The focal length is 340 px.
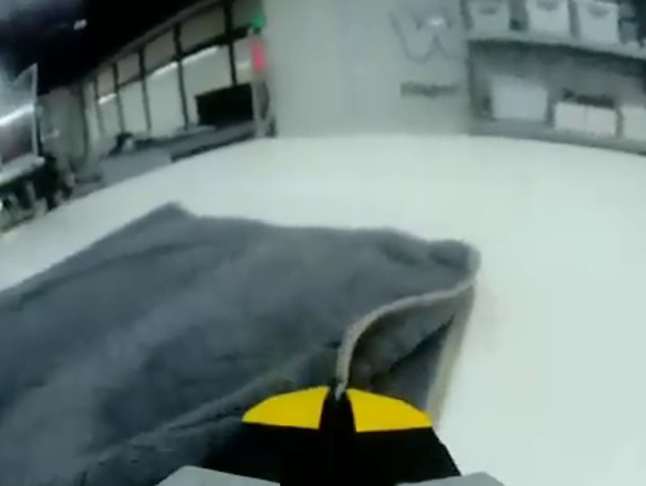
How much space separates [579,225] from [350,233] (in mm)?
236

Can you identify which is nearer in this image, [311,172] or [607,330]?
[607,330]

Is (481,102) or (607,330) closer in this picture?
(607,330)

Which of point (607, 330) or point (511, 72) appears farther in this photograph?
point (511, 72)

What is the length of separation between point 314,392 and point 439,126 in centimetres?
270.4

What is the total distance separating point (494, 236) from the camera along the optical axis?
0.269 metres

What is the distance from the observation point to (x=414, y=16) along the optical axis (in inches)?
84.29

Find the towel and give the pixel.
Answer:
(147, 324)

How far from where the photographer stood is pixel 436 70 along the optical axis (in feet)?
7.438

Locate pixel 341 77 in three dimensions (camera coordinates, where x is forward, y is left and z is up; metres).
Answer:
(2.539, -0.148, 1.361)

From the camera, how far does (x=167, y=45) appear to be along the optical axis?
369.5cm

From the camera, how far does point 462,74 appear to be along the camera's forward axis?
2.183 m

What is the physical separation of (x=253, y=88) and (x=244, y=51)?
1159 millimetres

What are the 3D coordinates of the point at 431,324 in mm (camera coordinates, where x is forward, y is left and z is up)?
(168, -57, -43)

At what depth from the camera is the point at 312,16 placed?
236.4 cm

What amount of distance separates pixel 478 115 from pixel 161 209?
7.094 feet

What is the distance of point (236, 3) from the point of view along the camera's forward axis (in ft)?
10.217

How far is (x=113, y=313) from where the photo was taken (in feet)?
0.670
